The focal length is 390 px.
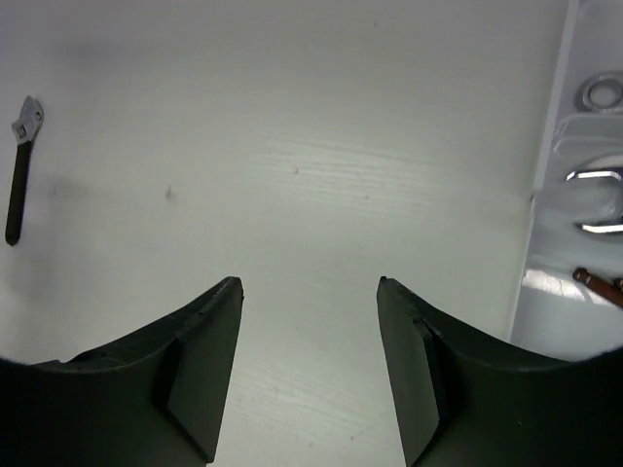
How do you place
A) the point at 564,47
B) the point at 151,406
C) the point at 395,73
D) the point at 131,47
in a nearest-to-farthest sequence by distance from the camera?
the point at 151,406 < the point at 564,47 < the point at 395,73 < the point at 131,47

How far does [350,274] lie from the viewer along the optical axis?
29.3 centimetres

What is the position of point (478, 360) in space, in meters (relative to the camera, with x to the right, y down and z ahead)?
(0.030, 0.023, 0.067)

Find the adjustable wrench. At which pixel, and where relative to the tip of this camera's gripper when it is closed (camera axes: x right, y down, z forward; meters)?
(19, 165), offset (-0.371, -0.106, 0.339)

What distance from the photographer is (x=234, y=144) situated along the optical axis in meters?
0.350

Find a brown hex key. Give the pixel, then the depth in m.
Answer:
(599,282), 0.221 m

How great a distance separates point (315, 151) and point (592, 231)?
19.7 cm

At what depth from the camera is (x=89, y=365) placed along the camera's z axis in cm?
6.4

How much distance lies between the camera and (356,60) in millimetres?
304

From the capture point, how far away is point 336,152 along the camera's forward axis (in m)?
0.306

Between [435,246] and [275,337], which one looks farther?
[275,337]

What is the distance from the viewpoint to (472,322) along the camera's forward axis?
0.254 m

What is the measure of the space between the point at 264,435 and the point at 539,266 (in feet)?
0.804

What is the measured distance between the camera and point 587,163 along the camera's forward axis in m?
0.231

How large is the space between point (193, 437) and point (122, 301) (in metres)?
0.350

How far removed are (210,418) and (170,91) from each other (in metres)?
0.363

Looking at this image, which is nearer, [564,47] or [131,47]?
[564,47]

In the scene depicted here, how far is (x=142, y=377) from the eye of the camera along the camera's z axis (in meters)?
0.065

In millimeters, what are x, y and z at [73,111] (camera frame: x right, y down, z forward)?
(-283, -146, 458)
